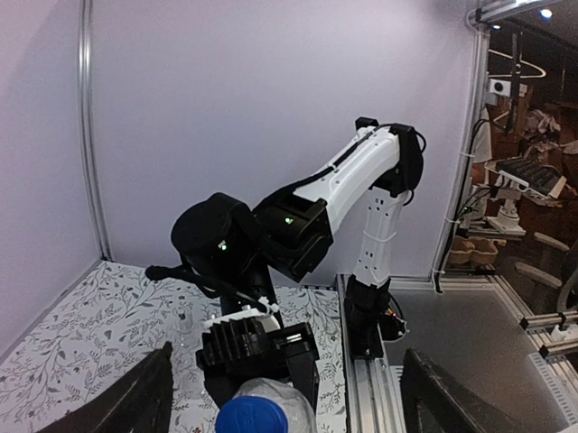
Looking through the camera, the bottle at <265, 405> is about 10.9cm away.
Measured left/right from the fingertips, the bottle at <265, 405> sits 0.9cm to the left.
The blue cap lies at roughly 10.7cm from the camera.
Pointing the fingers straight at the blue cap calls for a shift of 1.7cm to the left and 3.4cm down.
